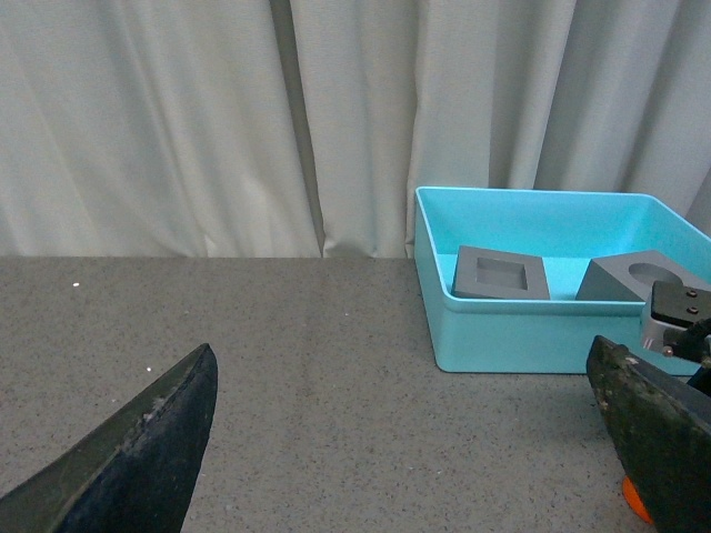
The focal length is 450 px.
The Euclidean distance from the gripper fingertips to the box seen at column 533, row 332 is 14 in.
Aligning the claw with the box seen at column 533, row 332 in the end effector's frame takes 6 in right and 7 in down.
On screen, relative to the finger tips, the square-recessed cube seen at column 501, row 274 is higher.
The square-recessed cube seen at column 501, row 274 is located 16 in from the end effector's fingertips.
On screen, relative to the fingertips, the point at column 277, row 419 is lower.
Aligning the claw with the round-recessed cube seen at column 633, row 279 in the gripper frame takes 11 in right and 6 in down.
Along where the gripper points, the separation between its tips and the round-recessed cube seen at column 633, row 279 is 12 in.
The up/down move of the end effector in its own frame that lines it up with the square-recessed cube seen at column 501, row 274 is 7 in down.
